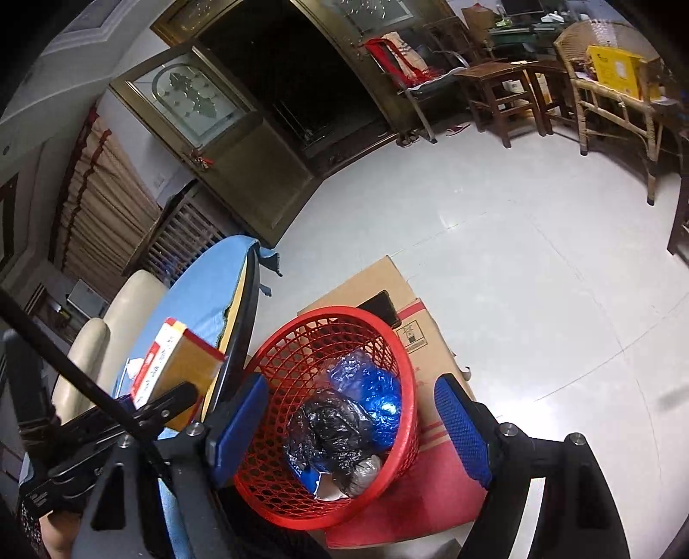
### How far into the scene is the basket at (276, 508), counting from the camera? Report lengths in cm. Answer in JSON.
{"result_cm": 19.5}

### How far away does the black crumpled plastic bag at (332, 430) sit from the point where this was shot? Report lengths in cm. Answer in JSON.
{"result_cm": 24.9}

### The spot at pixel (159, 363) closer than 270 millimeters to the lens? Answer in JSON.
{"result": true}

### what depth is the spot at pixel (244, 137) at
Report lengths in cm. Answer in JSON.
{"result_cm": 172.6}

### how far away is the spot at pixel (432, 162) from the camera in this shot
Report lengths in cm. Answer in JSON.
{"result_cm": 153.1}

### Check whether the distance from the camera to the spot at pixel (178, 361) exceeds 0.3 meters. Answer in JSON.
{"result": false}

